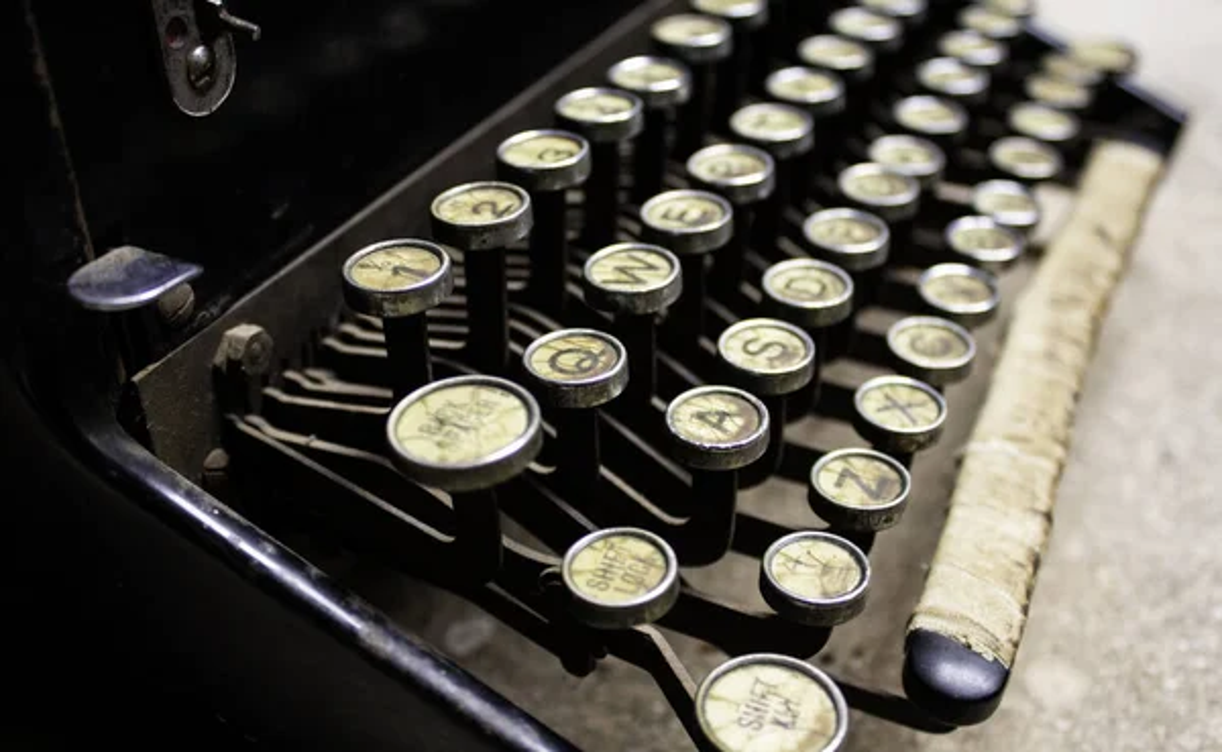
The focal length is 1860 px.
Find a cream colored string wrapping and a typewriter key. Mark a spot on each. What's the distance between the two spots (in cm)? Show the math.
Cream colored string wrapping: pixel (1031, 416), depth ≈ 30.4 cm
Typewriter key: pixel (483, 259), depth ≈ 26.5 cm
Difference across the image ≈ 9.0 cm
Depth difference = 30.4 - 26.5 = 3.9 cm
Total distance = √(difference across the image² + depth difference²) = √(9.0² + 3.9²) = 9.8 cm
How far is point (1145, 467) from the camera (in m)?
0.345
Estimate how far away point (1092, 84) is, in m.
0.399
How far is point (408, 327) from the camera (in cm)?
25.0
